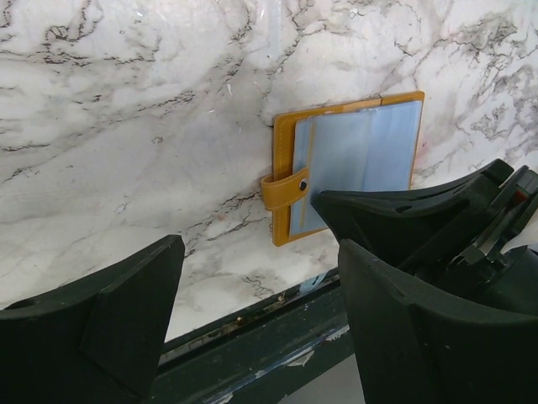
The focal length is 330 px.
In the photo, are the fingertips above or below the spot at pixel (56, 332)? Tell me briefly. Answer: The fingertips appear above the spot at pixel (56, 332) in the photo.
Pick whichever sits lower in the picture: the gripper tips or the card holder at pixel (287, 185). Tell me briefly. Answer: In the picture, the gripper tips appear lower than the card holder at pixel (287, 185).
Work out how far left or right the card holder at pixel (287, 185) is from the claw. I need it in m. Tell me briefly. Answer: 0.017 m to the right, approximately.
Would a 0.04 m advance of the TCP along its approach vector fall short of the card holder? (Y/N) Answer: Y
